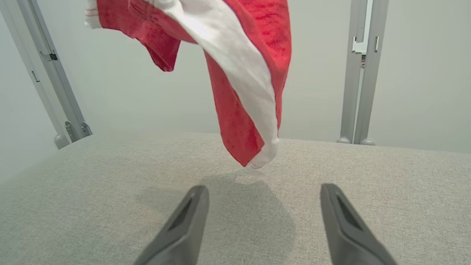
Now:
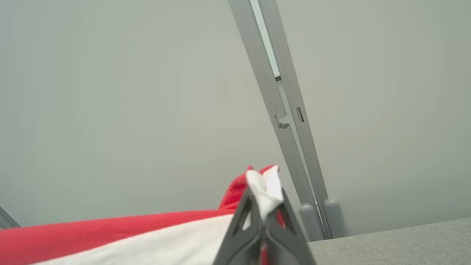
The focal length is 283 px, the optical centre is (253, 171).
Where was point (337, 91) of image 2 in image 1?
[417, 29]
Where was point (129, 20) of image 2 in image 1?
out of view
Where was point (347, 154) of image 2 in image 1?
[402, 96]
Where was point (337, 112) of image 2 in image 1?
[410, 51]
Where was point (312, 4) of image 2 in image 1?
out of view
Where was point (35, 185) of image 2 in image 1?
[102, 49]
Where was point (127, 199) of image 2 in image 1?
[183, 86]
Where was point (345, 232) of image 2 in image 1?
hidden
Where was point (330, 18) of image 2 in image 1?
out of view
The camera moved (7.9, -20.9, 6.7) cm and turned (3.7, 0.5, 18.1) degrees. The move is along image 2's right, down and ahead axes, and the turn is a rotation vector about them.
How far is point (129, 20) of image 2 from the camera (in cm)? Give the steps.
In image 1: out of view, so can't triangulate
Depth by eye ~ 56.0 cm
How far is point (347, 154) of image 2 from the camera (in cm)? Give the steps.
In image 1: (402, 96)
Lens distortion: small
With the camera's turn undone = (402, 96) rotated by (-3.7, -0.5, -18.1) degrees = (369, 74)
Parallax in y = 74 - 154 = -80 px
Pixels from centre = 74 - 171 = -97 px
Depth = (focal length * move down - pixels from centre * move ahead) / parallax = (283 * (-20.9) - (-97) * 6.7) / (-80) = (-5914.7 - (-649.9)) / (-80) = -5264.8 / (-80) = 65.8 cm
